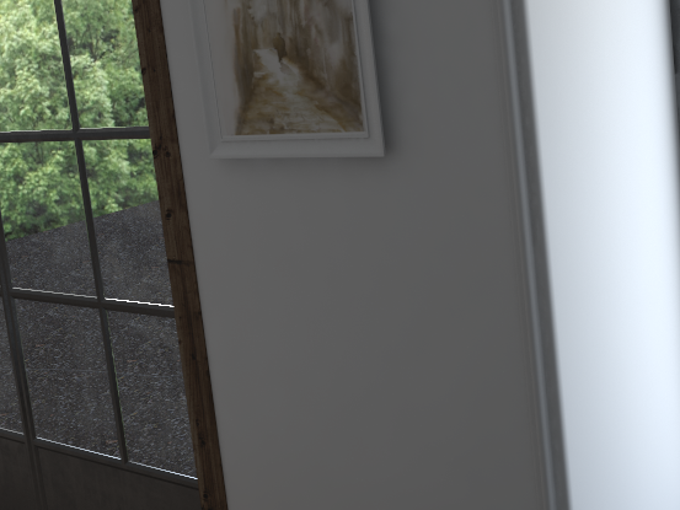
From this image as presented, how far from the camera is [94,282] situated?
276cm

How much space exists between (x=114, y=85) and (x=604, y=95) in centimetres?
118

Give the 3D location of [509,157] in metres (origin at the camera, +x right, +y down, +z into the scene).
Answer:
(0.27, -0.16, 1.75)

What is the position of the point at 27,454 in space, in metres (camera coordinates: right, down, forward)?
(-0.88, 0.56, 3.12)

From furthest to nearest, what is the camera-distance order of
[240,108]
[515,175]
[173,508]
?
1. [173,508]
2. [240,108]
3. [515,175]

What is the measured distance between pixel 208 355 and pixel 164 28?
69 cm

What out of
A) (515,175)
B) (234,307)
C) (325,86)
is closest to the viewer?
(515,175)

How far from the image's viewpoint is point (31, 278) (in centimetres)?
293

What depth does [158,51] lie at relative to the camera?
2.20 m

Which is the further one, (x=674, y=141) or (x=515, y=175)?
(x=674, y=141)

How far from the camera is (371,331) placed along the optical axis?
2029mm

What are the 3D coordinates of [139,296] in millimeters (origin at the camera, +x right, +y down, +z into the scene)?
(-488, 101, 2659)

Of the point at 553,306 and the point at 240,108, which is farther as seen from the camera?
the point at 240,108

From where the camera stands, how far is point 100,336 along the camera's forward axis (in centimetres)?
280

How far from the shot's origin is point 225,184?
2.18 m

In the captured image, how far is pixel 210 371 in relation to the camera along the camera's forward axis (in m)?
2.34

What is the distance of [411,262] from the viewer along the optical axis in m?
1.93

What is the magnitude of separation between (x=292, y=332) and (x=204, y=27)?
2.04ft

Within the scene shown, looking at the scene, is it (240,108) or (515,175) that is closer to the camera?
(515,175)

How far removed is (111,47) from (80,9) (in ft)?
0.45

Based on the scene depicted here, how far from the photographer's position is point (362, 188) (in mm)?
1961

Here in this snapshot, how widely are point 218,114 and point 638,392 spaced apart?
96 centimetres

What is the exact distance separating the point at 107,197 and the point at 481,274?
115cm
